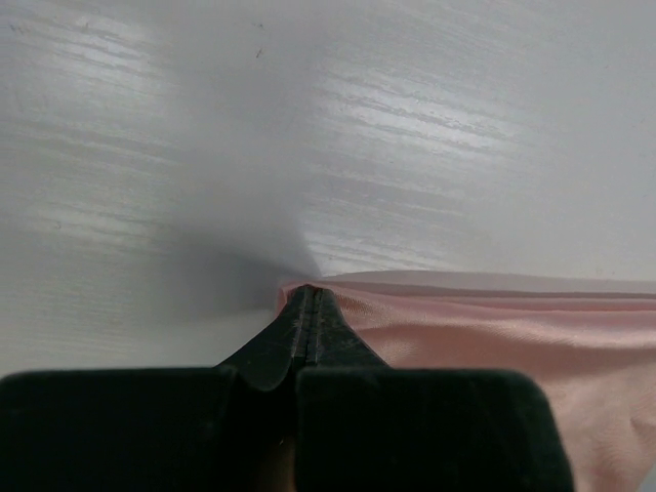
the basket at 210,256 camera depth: Not in this picture.
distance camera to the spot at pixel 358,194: 5 in.
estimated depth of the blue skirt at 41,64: Blue skirt not visible.
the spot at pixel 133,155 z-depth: 5 in.
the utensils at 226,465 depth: No utensils visible.
